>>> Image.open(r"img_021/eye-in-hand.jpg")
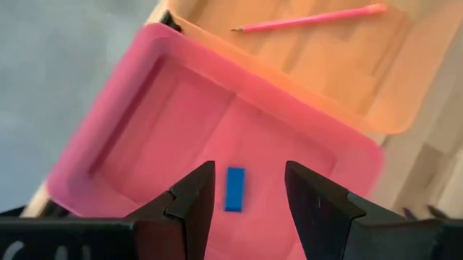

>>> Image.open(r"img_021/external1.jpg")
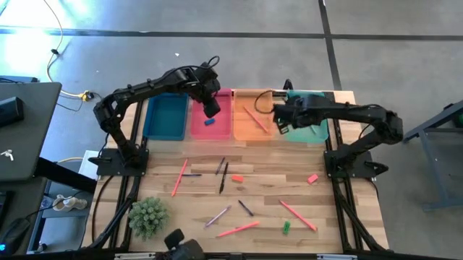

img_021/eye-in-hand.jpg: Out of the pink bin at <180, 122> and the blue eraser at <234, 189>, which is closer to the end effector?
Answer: blue eraser
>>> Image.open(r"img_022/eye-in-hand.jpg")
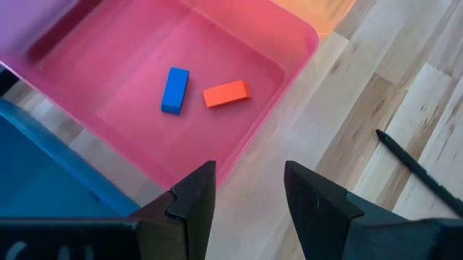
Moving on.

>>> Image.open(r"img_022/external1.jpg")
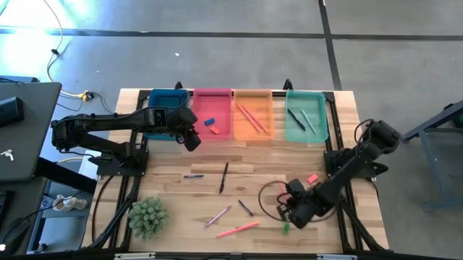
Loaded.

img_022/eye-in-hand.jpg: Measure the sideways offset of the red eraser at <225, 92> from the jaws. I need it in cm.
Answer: left 1.8
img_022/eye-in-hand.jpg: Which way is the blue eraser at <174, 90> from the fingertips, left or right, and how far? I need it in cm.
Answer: left 7.3
